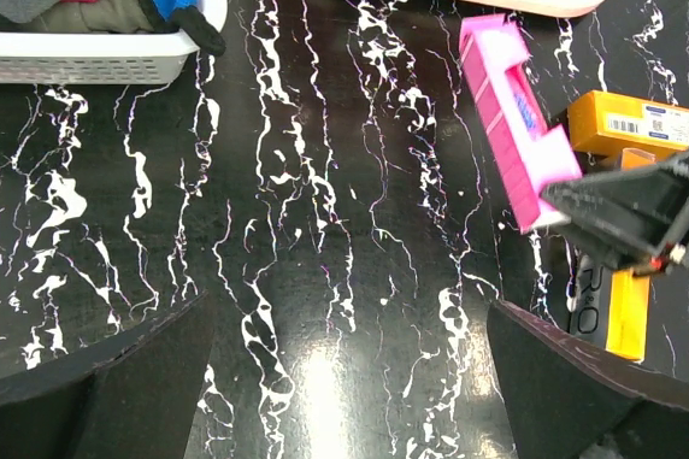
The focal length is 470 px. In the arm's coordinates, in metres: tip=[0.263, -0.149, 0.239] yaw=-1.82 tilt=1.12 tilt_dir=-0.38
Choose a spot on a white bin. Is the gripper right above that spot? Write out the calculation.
White bin: pixel (81, 68)
Spot straight below the gripper: (277, 343)
Offset right in the image ≈ -0.150 m
Offset up in the image ≈ 0.180 m
Image right, in the arm's axes = (cos(yaw), sin(yaw)) = (cos(-1.82), sin(-1.82)) = (-0.247, -0.969)
Image up, in the arm's axes = (-sin(yaw), cos(yaw)) = (0.969, -0.247)
Move = offset right × image right + offset up × image up = -0.150 × (-0.247, -0.969) + 0.180 × (0.969, -0.247) = (0.211, 0.101) m
Goal = tip + move = (0.263, -0.149) + (0.211, 0.101) = (0.474, -0.048) m
Length of the move = √(0.211² + 0.101²) = 0.234 m
Lined up (within 0.02 m)? 0.234 ≥ 0.02, so no
